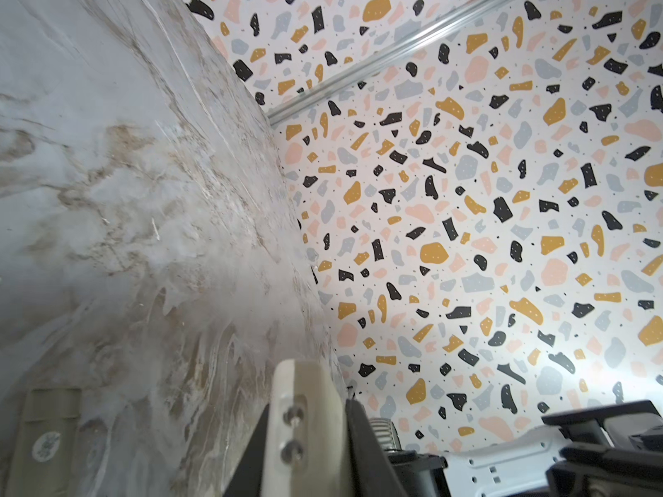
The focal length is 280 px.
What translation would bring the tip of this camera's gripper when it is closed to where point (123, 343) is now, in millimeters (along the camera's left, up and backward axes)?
(123, -1, -71)

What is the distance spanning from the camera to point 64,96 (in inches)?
7.10

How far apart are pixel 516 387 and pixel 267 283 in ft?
2.085

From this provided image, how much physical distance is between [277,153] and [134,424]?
672mm

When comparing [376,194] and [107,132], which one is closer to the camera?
[107,132]

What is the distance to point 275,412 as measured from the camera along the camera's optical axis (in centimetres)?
6.8

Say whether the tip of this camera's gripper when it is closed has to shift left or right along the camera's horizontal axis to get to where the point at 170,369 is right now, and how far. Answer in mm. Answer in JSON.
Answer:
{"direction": "left", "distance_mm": 109}

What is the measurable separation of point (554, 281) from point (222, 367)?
75.9 centimetres

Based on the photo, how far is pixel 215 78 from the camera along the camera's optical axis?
1.552 feet

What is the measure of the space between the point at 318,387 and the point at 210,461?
0.634 ft

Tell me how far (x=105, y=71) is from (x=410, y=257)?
663mm

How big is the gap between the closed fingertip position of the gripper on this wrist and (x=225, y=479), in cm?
18.0

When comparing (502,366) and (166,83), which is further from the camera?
(502,366)

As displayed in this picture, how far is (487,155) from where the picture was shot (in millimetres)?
735

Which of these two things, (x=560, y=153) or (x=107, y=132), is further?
(x=560, y=153)

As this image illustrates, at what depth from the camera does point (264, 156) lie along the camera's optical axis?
60.9cm

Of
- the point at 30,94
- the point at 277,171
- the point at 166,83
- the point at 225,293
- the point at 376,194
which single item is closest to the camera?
the point at 30,94

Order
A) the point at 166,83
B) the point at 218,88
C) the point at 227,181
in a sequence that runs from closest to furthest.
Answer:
the point at 166,83
the point at 227,181
the point at 218,88

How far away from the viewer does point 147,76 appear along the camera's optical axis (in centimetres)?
28.2

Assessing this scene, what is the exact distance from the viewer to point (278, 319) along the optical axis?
40.4 cm

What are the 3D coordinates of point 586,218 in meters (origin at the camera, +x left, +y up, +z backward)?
(-0.580, 0.063, -0.699)

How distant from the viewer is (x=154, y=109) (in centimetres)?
27.6

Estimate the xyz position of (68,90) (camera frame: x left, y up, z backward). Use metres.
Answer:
(0.184, 0.103, -0.184)

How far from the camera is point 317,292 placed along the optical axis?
0.684 metres

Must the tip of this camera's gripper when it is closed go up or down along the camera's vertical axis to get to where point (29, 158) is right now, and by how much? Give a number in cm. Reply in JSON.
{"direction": "up", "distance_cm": 10.3}

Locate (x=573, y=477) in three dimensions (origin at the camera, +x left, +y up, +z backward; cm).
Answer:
(-10.9, -9.8, -13.2)

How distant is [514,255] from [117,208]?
78.5cm
